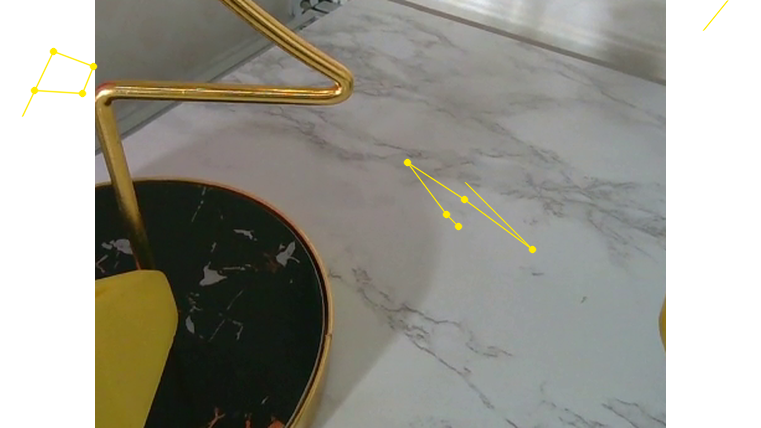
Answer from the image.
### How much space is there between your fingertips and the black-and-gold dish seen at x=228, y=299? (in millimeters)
120 mm

